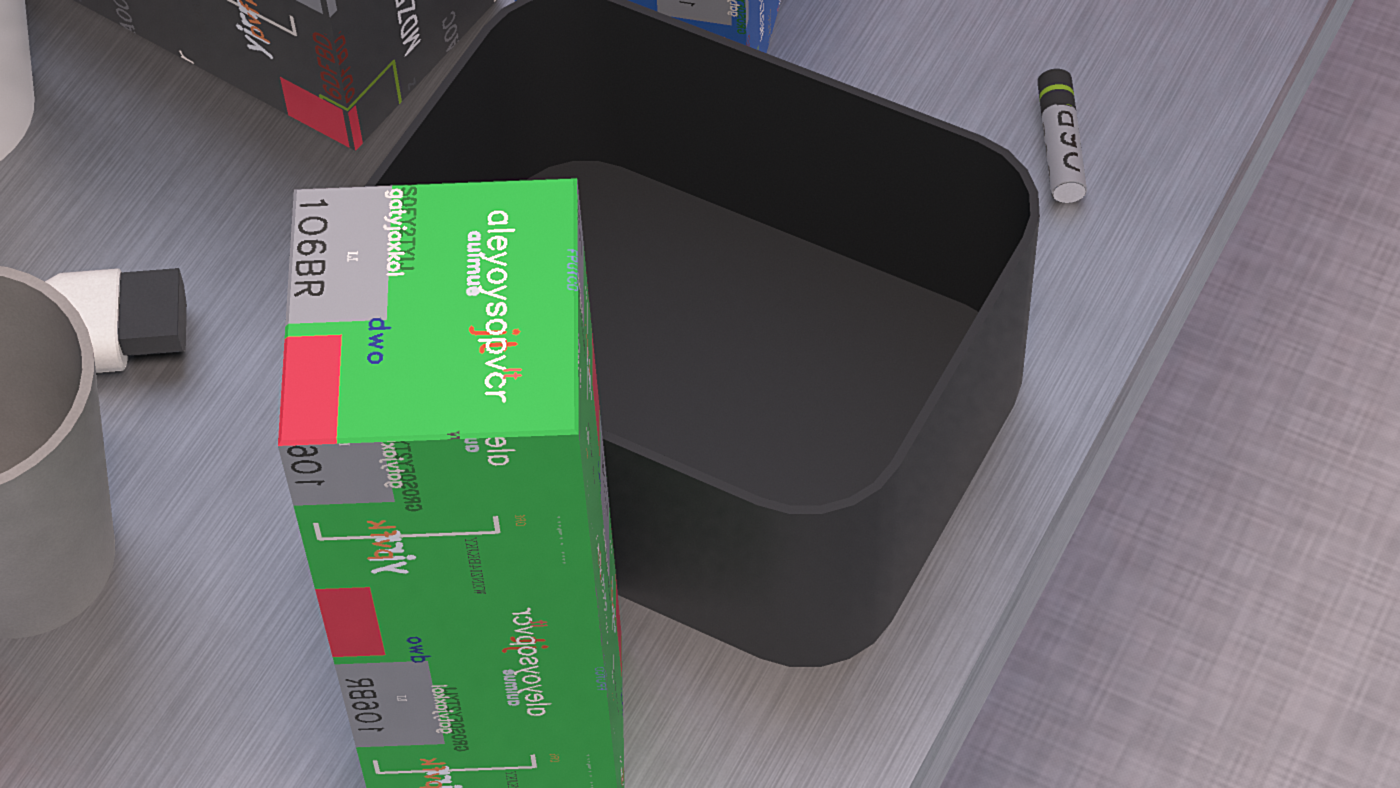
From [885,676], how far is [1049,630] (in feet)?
3.355

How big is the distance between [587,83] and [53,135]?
17.1 centimetres

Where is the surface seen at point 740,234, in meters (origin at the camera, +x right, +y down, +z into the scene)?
(0.012, -0.047, 0.880)

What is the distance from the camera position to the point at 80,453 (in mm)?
760

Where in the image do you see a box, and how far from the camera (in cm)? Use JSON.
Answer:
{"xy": [455, 481], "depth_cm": 61.8}

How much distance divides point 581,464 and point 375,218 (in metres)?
0.072

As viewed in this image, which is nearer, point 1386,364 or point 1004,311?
point 1004,311

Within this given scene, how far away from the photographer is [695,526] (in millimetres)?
764

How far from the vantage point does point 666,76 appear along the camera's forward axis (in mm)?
850

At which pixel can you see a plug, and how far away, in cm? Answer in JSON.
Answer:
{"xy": [128, 312], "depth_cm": 85.5}

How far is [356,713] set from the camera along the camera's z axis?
0.698 meters

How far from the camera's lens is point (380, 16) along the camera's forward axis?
2.888 feet

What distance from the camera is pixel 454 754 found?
28.19 inches

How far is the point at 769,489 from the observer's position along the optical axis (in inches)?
32.66

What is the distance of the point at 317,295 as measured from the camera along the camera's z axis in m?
0.626

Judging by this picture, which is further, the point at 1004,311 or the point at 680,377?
the point at 680,377

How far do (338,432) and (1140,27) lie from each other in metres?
0.401

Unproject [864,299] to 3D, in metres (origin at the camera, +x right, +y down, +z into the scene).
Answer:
(0.048, -0.027, 0.866)

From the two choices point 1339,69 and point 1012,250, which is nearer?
point 1012,250
